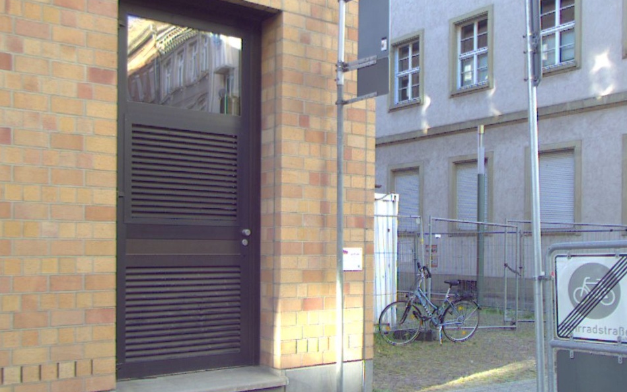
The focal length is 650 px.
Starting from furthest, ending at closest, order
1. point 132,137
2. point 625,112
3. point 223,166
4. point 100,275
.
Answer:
point 625,112, point 223,166, point 132,137, point 100,275

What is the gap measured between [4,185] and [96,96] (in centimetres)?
93

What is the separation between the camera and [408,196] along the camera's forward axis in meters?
22.2

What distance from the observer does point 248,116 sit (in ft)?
20.3

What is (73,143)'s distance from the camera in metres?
4.85

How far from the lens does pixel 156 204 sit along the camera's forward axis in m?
5.62

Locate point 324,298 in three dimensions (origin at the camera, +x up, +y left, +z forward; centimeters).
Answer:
(-94, -10, 618)

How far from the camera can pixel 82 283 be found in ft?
15.8

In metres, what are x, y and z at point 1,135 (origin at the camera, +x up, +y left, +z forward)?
(0.40, 2.19, 4.56)

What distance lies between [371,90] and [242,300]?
222 centimetres

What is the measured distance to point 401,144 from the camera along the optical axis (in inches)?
882

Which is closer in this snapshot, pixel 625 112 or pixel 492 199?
pixel 625 112

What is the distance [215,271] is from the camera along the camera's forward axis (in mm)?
5901

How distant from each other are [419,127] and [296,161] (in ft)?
52.9

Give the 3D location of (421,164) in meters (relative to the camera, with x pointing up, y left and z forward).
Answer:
(0.95, -3.53, 21.61)

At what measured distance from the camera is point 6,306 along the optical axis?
14.7 ft

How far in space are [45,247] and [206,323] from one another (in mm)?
1648

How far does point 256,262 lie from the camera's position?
6.13m

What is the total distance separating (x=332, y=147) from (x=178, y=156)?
1.44 metres

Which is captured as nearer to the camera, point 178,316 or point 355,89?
point 178,316

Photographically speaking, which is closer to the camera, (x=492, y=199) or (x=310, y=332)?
(x=310, y=332)

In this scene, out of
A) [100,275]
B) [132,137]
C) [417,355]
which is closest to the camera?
[100,275]

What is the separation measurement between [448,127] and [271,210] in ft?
50.9
